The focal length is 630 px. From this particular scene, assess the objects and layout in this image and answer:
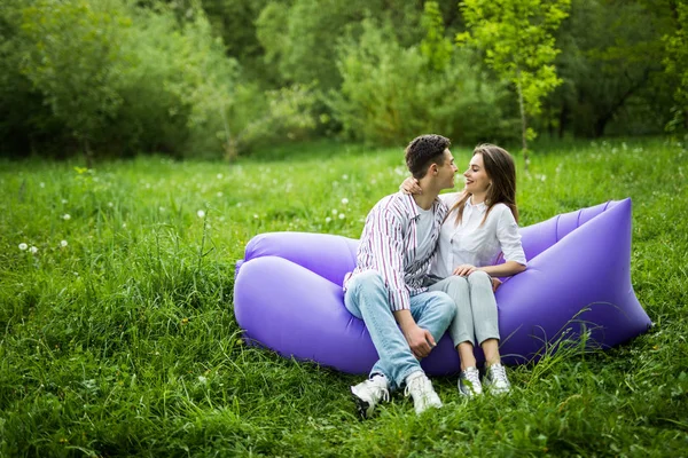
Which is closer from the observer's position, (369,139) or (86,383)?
(86,383)

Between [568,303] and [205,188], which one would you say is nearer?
[568,303]

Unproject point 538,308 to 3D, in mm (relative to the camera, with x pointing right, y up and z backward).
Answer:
(1008, -413, -3262)

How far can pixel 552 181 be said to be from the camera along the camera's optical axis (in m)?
6.57

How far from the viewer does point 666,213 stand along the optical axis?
5062 mm

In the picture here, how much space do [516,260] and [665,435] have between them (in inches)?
47.6

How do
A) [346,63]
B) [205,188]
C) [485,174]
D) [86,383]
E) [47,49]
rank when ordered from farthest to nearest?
[346,63], [47,49], [205,188], [485,174], [86,383]

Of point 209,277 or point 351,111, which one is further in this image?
point 351,111

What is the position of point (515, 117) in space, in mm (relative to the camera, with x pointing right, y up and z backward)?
(3712, 2421, -13617)

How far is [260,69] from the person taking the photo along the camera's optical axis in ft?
73.5

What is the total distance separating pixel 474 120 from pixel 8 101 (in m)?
10.1

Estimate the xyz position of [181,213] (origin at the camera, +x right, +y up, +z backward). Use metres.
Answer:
(-1.39, 0.13, -5.39)

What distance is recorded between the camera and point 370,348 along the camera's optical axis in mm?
3232

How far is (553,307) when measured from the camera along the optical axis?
129 inches

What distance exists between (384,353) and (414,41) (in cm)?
1244

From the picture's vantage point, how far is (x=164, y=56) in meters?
14.8

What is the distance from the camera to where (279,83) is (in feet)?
70.8

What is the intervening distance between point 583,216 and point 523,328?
0.97 meters

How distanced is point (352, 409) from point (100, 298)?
5.44 feet

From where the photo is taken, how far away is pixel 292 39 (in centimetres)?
1734

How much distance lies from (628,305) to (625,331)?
0.14 meters

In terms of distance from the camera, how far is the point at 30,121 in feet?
46.9

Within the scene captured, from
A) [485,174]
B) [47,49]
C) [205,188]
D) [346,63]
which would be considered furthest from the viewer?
[346,63]
